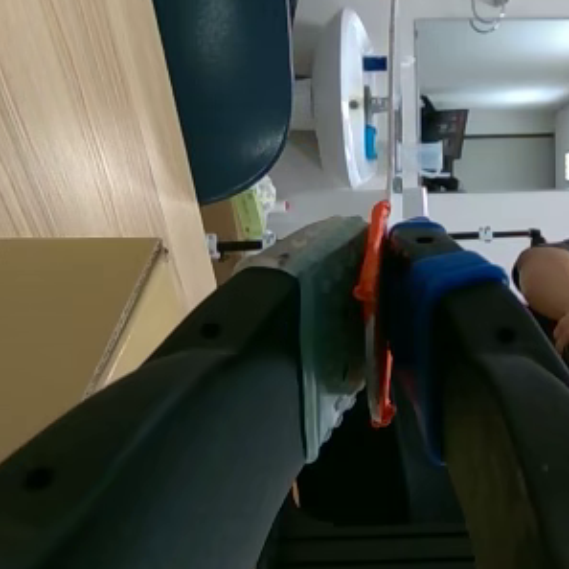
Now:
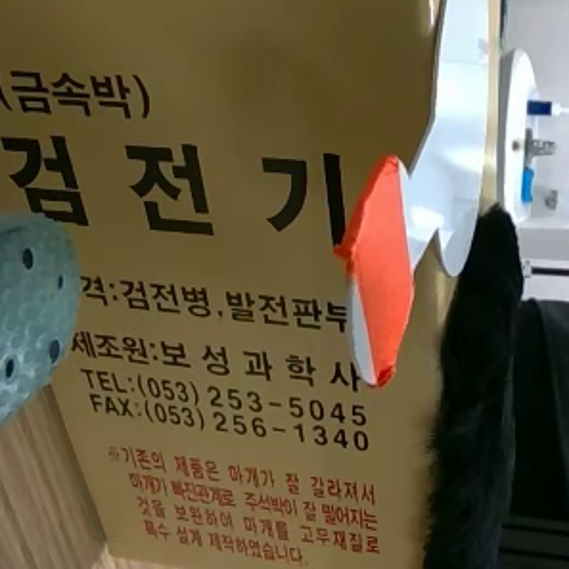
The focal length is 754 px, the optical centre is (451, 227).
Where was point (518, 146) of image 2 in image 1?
[356, 105]
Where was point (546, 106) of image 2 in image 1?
[382, 61]
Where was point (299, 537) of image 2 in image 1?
out of view
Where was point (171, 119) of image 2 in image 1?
out of view
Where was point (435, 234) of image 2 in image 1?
out of view
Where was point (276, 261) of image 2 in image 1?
out of view
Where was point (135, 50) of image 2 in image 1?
out of view
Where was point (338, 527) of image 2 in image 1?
out of view
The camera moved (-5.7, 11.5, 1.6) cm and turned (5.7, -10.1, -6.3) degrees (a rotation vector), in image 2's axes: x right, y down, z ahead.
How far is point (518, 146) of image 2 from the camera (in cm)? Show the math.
Match in image 1: (356, 105)
Lens distortion: small
With the camera's turn undone = (356, 105) rotated by (-5.7, 10.1, 6.3) degrees = (499, 179)
Disparity in y = 179 - 146 = 33 px
Pixels from centre = 179 - 227 = -48 px
Depth = (focal length * move down - pixels from centre * move ahead) / disparity = (754 * 11.5 - (-48) * 1.6) / 33 = (8671 - (-76.8)) / 33 = 8747.8 / 33 = 265.1 cm
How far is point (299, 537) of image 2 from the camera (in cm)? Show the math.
Match in image 1: out of view, so can't triangulate
Depth by eye ≈ 20.1 cm
